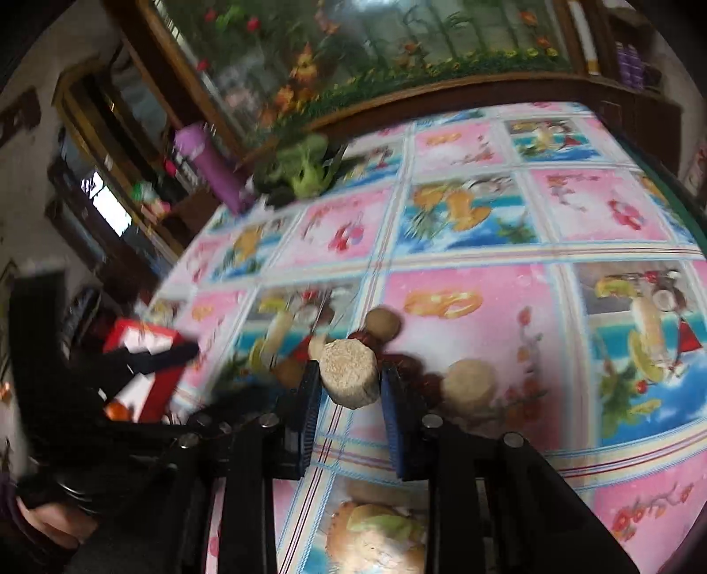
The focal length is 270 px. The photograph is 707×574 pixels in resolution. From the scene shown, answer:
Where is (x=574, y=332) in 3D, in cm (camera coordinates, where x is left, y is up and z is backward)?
(-12.9, -2.0, -11.6)

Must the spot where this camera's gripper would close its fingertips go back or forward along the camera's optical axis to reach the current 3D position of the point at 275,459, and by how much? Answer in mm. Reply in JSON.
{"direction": "back", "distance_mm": 64}

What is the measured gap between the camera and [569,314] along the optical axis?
0.406ft

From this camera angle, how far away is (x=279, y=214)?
389 mm

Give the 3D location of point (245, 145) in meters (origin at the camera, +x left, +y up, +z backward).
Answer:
(0.567, 0.823, -1.218)

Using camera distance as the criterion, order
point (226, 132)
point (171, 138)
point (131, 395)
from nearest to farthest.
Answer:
point (131, 395) < point (226, 132) < point (171, 138)

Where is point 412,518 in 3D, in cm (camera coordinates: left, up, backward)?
(-3.0, -10.6, -9.7)

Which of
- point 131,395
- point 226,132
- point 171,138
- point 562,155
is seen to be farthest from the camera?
point 171,138

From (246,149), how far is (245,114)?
201 mm

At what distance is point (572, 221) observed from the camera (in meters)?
0.160

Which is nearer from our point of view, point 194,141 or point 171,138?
point 194,141

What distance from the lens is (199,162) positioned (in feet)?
1.318

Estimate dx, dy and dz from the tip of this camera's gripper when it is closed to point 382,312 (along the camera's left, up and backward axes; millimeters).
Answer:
(-18, 28, -36)

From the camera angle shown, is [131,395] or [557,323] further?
[131,395]

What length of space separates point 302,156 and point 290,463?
14.27 inches

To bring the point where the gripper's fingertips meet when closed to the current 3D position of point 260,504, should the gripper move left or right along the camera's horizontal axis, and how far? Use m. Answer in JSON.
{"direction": "left", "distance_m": 0.021}

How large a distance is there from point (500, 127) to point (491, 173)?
131 mm

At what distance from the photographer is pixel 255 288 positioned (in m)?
0.281

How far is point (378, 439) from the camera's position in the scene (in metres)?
0.133

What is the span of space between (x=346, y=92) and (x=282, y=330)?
1185 mm

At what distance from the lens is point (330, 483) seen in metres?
0.125

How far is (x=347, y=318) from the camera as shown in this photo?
0.198m

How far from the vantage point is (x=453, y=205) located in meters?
0.232

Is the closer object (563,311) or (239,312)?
(563,311)

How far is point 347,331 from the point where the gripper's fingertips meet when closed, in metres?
0.062

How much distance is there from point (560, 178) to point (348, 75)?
44.18 inches

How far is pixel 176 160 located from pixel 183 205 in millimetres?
371
